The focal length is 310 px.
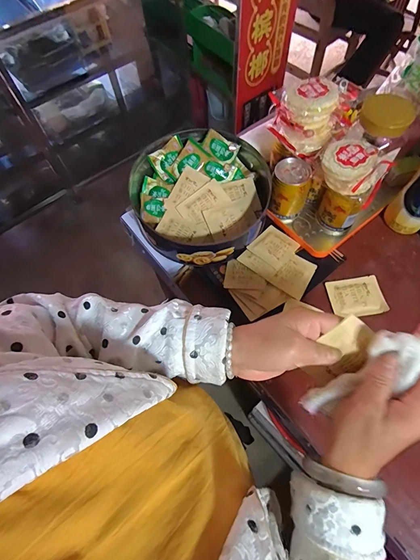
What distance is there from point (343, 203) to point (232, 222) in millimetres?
168

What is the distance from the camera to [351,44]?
1.528 meters

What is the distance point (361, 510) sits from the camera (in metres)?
0.243

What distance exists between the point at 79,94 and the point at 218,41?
2.093 feet

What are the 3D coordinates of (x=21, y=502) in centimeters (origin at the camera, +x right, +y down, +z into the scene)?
(-9.3, 10.9, 15.5)

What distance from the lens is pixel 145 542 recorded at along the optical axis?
174 mm

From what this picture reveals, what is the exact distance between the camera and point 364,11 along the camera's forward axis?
4.616 ft

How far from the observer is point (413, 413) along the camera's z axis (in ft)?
0.793

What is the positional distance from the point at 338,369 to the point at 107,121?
1.549 meters

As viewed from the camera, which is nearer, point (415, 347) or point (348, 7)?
point (415, 347)

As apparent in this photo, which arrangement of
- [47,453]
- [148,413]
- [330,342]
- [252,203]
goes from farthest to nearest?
1. [252,203]
2. [330,342]
3. [148,413]
4. [47,453]

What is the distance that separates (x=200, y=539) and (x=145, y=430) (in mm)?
69

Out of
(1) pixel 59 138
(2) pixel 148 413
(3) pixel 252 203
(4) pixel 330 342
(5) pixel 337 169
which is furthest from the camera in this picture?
(1) pixel 59 138

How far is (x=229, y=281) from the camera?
48.3 cm

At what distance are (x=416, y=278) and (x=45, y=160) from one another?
153.4 centimetres

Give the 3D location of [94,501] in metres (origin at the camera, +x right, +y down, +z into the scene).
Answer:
(-0.063, 0.121, 0.172)

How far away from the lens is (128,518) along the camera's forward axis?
6.92 inches

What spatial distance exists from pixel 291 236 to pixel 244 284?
133 mm

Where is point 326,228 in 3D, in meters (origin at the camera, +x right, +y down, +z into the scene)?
(0.197, -0.088, 0.532)

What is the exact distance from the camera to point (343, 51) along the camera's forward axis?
5.802 feet

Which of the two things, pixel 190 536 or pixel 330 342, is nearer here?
pixel 190 536

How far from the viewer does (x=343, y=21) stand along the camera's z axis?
4.692 ft
